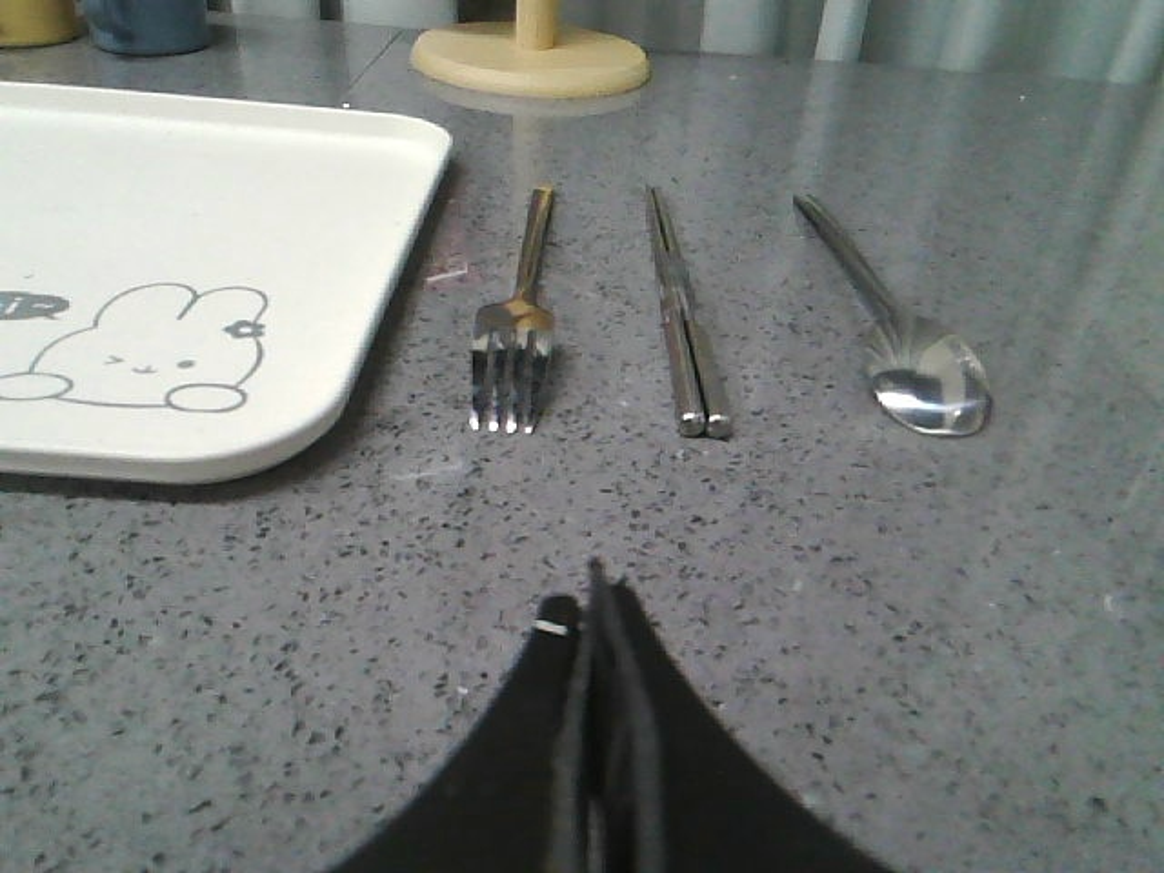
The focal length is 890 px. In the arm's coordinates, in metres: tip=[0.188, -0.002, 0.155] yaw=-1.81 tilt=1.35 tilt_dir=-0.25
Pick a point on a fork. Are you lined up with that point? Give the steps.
Fork: at (515, 330)
Going straight down, the gripper lands: below the picture
Gap right in the picture ≈ -0.020 m
Gap up in the picture ≈ 0.148 m
Picture right, in the arm's axes = (cos(yaw), sin(yaw)) = (cos(-1.81), sin(-1.81)) = (-0.237, -0.972)
Picture up, in the arm's axes = (-sin(yaw), cos(yaw)) = (0.972, -0.237)
Move = gap right · picture right + gap up · picture up = -0.020 · (-0.237, -0.972) + 0.148 · (0.972, -0.237) = (0.149, -0.016) m
Goal = tip + move = (0.188, -0.002) + (0.149, -0.016) = (0.337, -0.018) m
Distance to move = √(0.149² + (-0.016)²) = 0.150 m
Lined up (within 0.02 m)? 0.150 ≥ 0.02, so no
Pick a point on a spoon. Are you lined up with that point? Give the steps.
Spoon: at (901, 337)
Going straight down, the gripper lands: below the picture
Gap right in the picture ≈ 0.106 m
Gap up in the picture ≈ 0.183 m
Picture right, in the arm's axes = (cos(yaw), sin(yaw)) = (cos(-1.81), sin(-1.81)) = (-0.237, -0.972)
Picture up, in the arm's axes = (-sin(yaw), cos(yaw)) = (0.972, -0.237)
Move = gap right · picture right + gap up · picture up = 0.106 · (-0.237, -0.972) + 0.183 · (0.972, -0.237) = (0.153, -0.146) m
Goal = tip + move = (0.188, -0.002) + (0.153, -0.146) = (0.341, -0.148) m
Distance to move = √(0.153² + (-0.146)²) = 0.211 m
Lined up (within 0.02 m)? 0.211 ≥ 0.02, so no
